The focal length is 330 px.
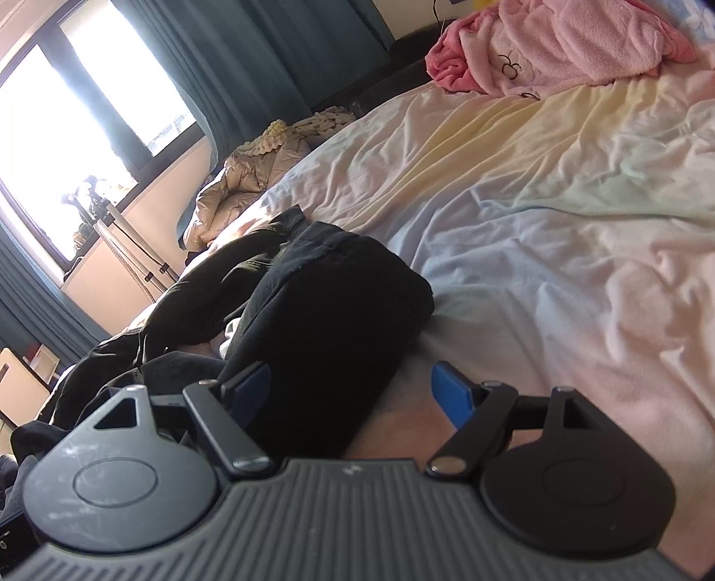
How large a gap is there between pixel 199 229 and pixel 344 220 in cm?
94.3

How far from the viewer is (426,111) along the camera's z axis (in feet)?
1.674

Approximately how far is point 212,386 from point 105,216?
5.246 feet

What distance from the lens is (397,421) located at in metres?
0.179

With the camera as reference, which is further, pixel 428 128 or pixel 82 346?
pixel 82 346

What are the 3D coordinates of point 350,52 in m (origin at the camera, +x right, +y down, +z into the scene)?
(-0.001, -1.298, 1.521)

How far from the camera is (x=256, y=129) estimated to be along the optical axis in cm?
148.7

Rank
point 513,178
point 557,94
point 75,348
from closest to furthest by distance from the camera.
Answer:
point 513,178, point 557,94, point 75,348

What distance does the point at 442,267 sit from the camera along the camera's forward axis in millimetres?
257

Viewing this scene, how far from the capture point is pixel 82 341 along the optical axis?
4.847 feet

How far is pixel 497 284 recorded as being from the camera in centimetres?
21.5

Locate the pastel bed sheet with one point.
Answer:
(558, 201)

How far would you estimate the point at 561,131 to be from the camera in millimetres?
297

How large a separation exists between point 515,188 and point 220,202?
113.0cm

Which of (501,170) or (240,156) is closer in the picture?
(501,170)

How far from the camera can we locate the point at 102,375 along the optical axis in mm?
382

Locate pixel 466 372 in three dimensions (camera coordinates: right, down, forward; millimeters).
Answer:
(67, 49, 182)

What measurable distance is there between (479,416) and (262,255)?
15.09 inches
